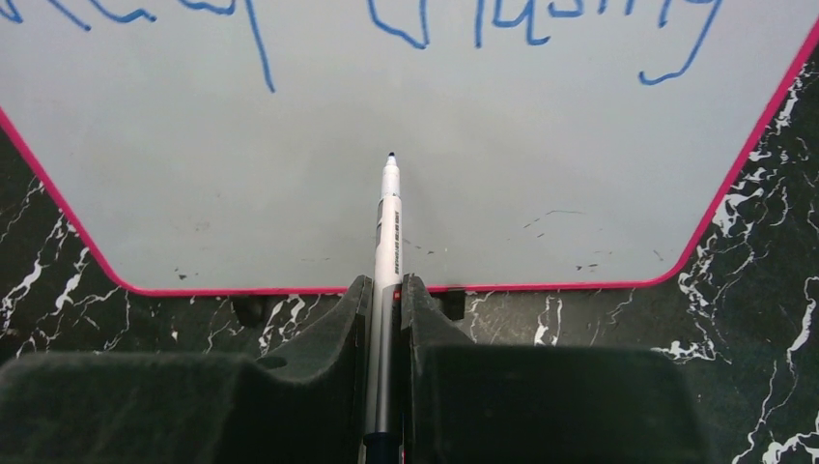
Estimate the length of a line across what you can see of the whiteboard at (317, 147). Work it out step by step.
Actual span ≈ 41.0 cm
Edge pixels: (18, 147), (751, 147)
Apparent span = 751 - 18 = 733 px
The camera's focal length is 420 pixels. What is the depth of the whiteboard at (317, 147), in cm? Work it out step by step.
Distance from the camera = focal length · actual span / apparent span = 420 · 41.0 / 733 = 23.5 cm
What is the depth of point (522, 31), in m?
0.194
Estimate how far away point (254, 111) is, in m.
0.219
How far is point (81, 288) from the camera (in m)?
0.336
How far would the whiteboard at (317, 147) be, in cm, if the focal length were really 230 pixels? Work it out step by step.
Distance from the camera = focal length · actual span / apparent span = 230 · 41.0 / 733 = 12.9 cm
